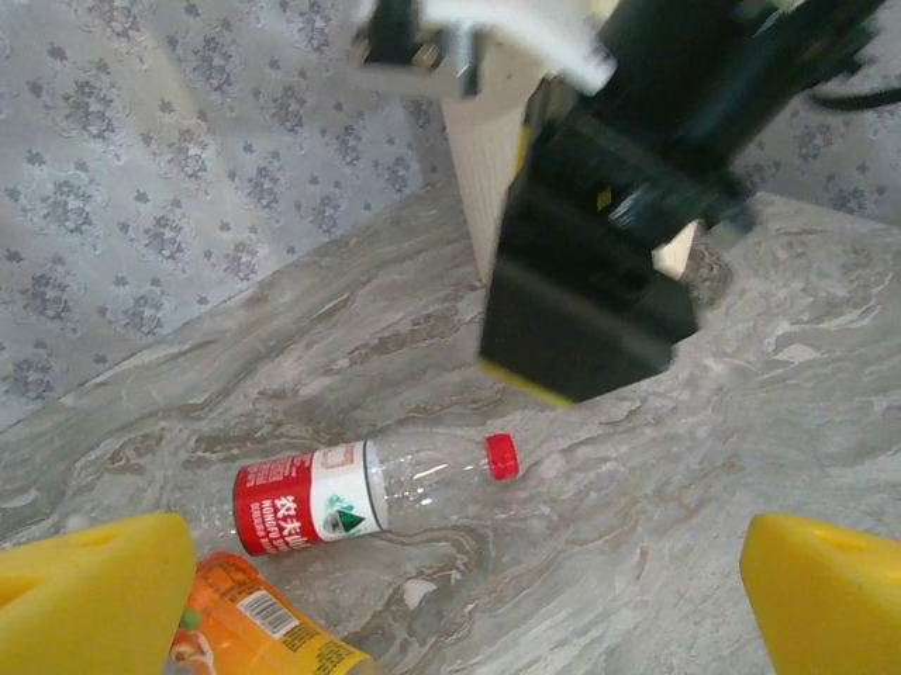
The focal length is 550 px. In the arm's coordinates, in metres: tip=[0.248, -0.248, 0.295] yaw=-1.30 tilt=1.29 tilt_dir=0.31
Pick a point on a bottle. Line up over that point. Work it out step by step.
Bottle: at (399, 481)
Going straight down, the gripper lands: below the picture
Gap right in the picture ≈ -0.088 m
Gap up in the picture ≈ 0.199 m
Picture right, in the arm's axes = (cos(yaw), sin(yaw)) = (cos(-1.30), sin(-1.30)) = (0.267, -0.964)
Picture up, in the arm's axes = (-sin(yaw), cos(yaw)) = (0.964, 0.267)
Move = gap right · picture right + gap up · picture up = -0.088 · (0.267, -0.964) + 0.199 · (0.964, 0.267) = (0.168, 0.138) m
Goal = tip + move = (0.248, -0.248) + (0.168, 0.138) = (0.416, -0.110) m
Distance to move = √(0.168² + 0.138²) = 0.217 m
Lined up to begin with (within 0.02 m)? 0.217 ≥ 0.02, so no
